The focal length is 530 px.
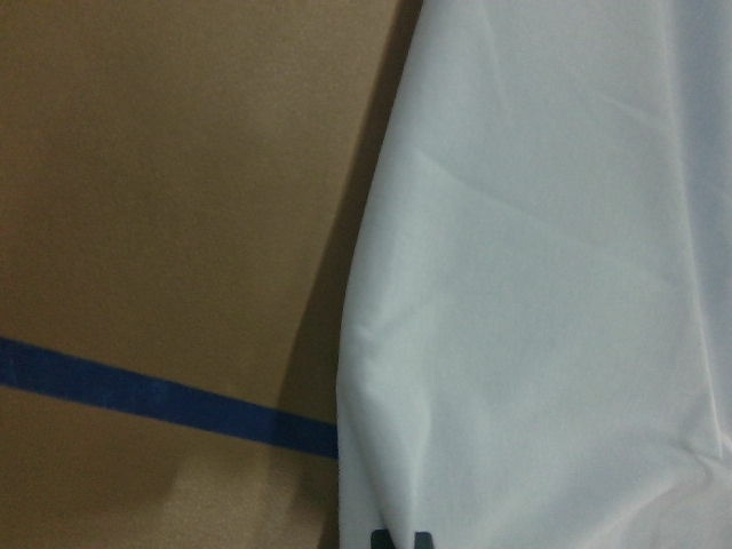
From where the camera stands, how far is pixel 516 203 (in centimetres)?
19.3

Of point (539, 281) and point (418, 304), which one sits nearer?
point (418, 304)

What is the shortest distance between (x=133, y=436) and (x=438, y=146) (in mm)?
120

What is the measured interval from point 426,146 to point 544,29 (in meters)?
0.068

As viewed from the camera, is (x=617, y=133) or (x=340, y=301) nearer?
(x=340, y=301)

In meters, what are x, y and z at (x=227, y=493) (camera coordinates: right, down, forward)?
(-0.039, 0.060, 0.149)

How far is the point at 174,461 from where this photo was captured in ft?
0.458

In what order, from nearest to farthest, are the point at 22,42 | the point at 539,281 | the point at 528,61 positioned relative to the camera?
the point at 22,42
the point at 528,61
the point at 539,281

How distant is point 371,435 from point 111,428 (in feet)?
0.237

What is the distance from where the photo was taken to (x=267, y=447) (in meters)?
0.154

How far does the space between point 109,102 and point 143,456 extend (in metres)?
0.086

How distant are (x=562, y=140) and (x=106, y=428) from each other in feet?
0.585

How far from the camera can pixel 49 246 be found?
0.117 meters

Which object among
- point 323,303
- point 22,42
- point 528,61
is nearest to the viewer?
point 22,42

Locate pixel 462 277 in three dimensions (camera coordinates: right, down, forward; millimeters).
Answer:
(33, 0, 184)

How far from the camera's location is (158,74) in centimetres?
12.4

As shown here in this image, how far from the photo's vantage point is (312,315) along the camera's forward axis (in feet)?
0.512

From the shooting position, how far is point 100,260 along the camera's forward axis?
123 millimetres

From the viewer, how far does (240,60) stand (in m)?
0.134

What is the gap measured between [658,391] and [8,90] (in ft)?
0.944

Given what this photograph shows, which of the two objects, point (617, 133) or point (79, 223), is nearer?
point (79, 223)

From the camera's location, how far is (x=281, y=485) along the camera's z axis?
158 mm

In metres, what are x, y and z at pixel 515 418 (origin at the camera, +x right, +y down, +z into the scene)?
(0.059, 0.055, 0.210)
